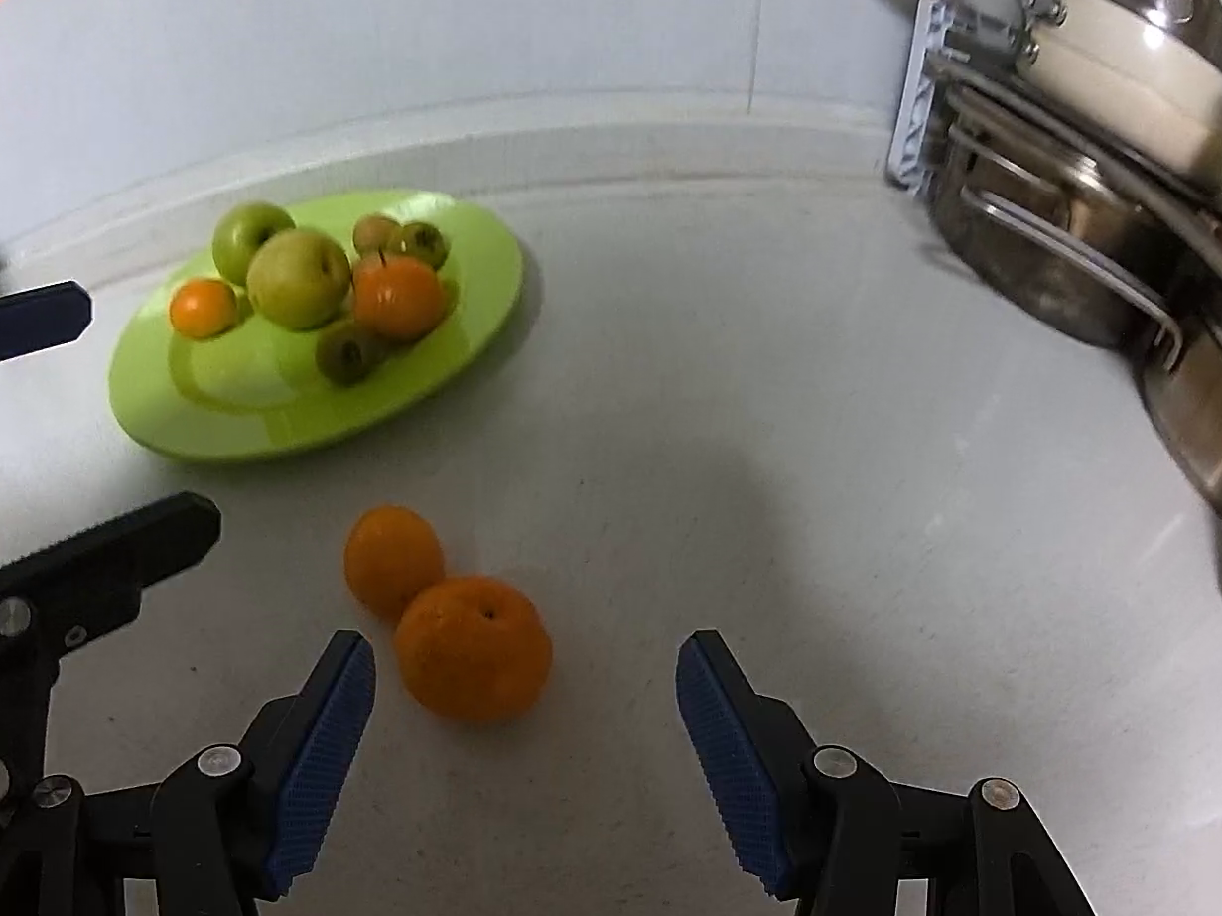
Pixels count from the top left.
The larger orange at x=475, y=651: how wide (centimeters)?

4.0 cm

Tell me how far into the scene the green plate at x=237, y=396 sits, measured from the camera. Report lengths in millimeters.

262 mm

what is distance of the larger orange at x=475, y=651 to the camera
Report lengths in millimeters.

150 mm

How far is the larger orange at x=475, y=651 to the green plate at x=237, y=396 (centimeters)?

18.4 cm

